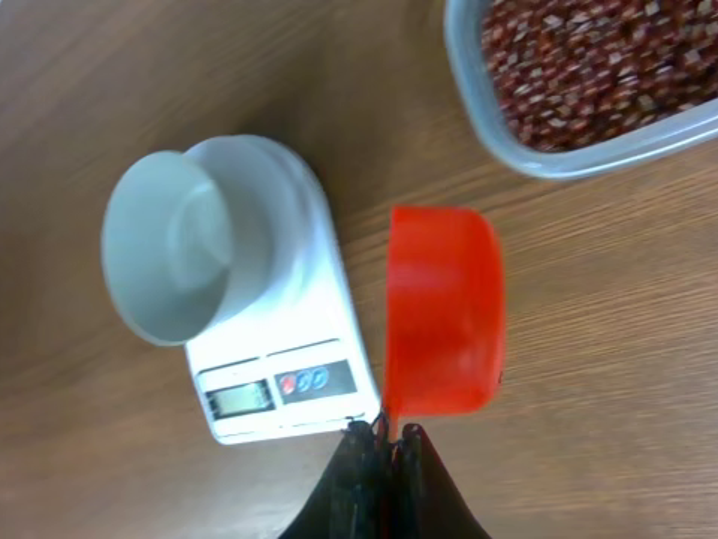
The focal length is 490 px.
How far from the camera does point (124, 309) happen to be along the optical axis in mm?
334

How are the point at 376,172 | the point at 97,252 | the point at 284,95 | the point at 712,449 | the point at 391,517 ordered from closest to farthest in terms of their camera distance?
the point at 391,517 → the point at 712,449 → the point at 376,172 → the point at 284,95 → the point at 97,252

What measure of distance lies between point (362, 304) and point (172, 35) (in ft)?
0.956

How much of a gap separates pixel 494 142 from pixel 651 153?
64 mm

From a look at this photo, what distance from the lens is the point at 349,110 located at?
33.8 centimetres

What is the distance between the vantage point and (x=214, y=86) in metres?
0.403

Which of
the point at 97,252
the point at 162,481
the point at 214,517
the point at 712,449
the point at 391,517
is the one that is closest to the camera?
the point at 391,517

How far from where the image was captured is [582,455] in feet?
0.881

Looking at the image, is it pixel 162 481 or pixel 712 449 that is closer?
pixel 712 449

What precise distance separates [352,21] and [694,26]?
21.4cm

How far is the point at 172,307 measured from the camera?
1.136 feet

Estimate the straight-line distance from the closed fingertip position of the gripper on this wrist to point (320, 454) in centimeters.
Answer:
28.9

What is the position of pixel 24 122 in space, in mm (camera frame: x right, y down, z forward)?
(-361, -160, 548)

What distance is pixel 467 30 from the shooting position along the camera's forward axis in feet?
0.734

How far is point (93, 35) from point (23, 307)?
0.303 metres

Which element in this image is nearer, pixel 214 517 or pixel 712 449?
pixel 712 449

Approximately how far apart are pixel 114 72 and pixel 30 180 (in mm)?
172

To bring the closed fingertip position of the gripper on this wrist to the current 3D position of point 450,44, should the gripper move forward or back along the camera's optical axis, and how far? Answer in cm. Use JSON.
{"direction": "forward", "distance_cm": 12.8}

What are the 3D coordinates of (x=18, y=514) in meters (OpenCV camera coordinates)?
(-0.391, 0.282, 0.585)

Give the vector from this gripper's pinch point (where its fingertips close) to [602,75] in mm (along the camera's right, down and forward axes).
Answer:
(103, -122, 116)

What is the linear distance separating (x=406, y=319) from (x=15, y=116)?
24.70 inches

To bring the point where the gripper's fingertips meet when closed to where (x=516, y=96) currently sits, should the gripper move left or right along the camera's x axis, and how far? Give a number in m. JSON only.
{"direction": "right", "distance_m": 0.069}

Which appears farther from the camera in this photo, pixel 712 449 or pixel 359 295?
pixel 359 295

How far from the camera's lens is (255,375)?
0.365 m

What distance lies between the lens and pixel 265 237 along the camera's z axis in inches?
12.52

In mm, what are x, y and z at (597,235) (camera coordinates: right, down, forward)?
(132, -19, 260)

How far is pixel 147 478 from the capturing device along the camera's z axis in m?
0.465
